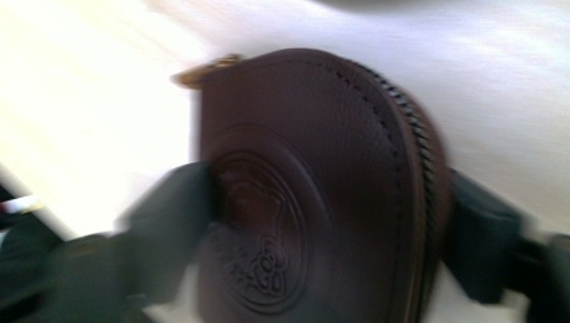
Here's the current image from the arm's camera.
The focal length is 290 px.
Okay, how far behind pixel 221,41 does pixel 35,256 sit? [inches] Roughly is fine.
5 in

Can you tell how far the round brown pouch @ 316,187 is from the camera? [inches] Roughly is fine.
3 in

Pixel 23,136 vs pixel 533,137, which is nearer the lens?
Pixel 533,137

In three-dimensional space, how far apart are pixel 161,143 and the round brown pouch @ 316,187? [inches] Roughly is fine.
4 in

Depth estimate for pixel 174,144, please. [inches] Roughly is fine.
5 in

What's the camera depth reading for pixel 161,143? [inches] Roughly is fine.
6 in

